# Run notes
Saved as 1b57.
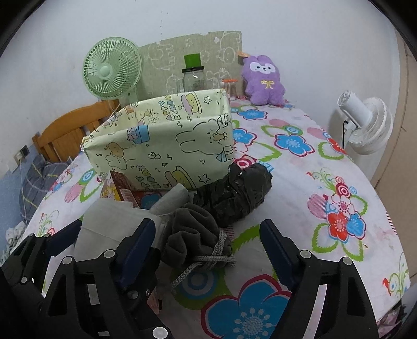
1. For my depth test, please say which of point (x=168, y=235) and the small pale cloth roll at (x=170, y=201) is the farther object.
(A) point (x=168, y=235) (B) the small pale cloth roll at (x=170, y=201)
B
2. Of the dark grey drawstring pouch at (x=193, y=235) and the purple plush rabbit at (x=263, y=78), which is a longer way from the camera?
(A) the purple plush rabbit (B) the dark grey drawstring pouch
A
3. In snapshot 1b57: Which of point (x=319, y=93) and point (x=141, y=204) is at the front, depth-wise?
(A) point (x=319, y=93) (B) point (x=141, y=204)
B
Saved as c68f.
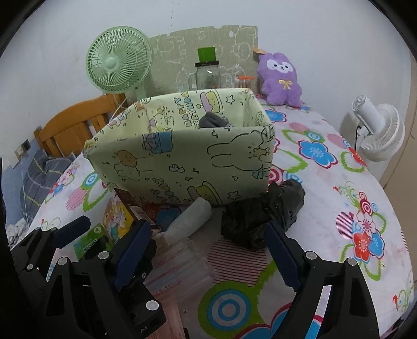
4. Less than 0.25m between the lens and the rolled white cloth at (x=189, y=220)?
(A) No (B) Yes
B
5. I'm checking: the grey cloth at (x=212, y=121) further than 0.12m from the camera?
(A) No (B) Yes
B
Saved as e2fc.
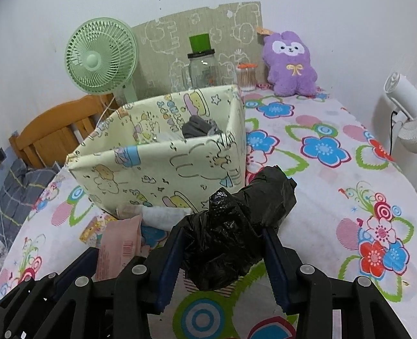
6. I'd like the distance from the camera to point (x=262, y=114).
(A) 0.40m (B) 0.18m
A
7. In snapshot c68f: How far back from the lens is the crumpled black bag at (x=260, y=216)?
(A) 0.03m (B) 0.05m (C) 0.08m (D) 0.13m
D
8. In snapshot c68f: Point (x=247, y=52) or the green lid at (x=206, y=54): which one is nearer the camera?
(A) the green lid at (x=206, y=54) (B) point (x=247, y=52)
A
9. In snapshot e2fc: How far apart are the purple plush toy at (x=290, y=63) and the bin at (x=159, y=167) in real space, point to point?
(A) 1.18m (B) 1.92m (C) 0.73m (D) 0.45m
D
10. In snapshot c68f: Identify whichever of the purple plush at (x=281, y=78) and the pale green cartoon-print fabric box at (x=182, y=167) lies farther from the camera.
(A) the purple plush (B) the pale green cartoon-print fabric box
A
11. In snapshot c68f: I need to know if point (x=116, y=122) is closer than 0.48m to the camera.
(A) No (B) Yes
B
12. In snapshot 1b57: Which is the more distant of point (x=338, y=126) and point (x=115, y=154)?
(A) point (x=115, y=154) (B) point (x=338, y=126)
B
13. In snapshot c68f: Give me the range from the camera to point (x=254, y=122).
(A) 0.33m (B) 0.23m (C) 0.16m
C
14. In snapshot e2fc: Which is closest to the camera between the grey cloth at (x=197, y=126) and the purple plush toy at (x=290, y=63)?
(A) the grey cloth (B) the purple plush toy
A
